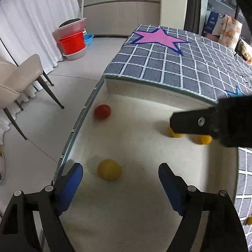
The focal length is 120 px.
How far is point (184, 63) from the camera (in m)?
0.219
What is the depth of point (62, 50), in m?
1.110
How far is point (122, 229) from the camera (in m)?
0.104
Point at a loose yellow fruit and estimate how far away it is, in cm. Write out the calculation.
Location: (109, 170)
Endpoints: (98, 165), (121, 175)
Apparent span = √((121 − 98)² + (175 − 165)²) = 25 px
True span ≈ 2.6 cm
Distance from the camera = focal length × true span ÷ apparent span = 120 × 2.6 ÷ 25 = 12.5 cm
